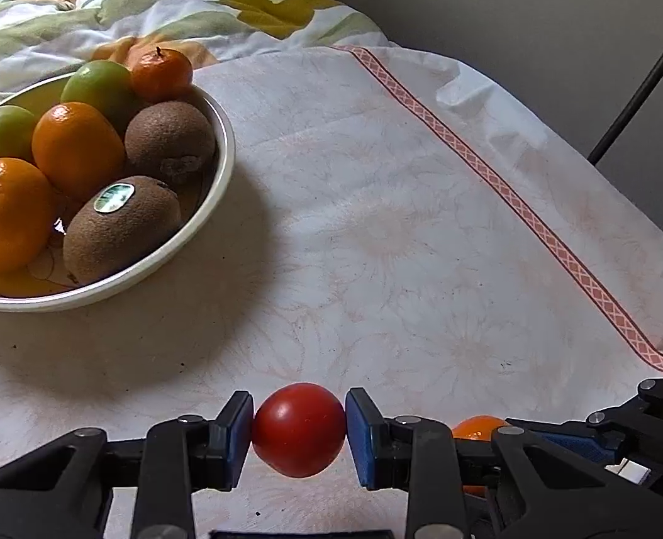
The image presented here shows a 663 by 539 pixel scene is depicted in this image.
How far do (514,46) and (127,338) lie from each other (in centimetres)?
84.4

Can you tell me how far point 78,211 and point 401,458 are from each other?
0.190 m

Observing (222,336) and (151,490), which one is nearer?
(151,490)

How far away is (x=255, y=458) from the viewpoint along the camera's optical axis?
7.52 inches

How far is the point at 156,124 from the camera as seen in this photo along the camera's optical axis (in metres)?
0.237

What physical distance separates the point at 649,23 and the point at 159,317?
2.551ft

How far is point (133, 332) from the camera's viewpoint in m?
0.216

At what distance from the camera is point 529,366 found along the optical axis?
24.3cm

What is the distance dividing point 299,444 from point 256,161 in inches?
8.17

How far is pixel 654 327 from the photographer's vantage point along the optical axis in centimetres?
25.9

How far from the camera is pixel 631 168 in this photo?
2.216ft

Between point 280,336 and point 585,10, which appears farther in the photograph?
point 585,10

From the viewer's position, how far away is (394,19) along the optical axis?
3.211 ft

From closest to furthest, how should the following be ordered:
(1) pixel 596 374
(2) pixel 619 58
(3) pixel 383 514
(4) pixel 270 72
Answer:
(3) pixel 383 514 → (1) pixel 596 374 → (4) pixel 270 72 → (2) pixel 619 58

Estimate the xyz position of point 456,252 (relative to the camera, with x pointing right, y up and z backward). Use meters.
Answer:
(0.077, 0.011, -0.281)

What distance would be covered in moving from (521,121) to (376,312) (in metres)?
0.198

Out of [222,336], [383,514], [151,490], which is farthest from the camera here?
[222,336]

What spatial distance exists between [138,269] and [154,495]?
0.144 m

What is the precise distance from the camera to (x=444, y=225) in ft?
0.960

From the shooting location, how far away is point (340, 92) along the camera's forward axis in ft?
1.187

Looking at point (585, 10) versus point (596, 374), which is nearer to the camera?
point (596, 374)

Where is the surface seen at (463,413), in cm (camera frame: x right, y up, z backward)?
(6.7, -7.1, -22.0)

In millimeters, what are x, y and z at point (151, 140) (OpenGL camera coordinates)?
(-97, 71, -235)
